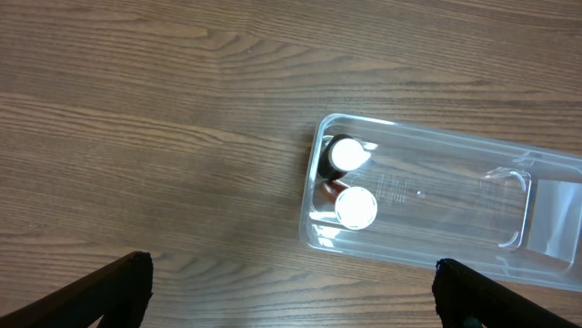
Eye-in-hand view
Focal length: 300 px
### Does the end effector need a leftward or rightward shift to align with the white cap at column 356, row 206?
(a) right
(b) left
(a)

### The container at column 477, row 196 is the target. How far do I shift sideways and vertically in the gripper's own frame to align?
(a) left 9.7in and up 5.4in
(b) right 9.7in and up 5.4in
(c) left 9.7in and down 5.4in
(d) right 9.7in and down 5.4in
(d)

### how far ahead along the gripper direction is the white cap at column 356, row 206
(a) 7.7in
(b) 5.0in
(b)

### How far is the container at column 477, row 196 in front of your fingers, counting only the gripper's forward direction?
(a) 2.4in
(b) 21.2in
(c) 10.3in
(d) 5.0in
(c)

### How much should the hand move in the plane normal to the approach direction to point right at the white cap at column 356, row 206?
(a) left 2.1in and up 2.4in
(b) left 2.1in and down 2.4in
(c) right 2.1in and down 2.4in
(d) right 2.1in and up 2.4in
(c)

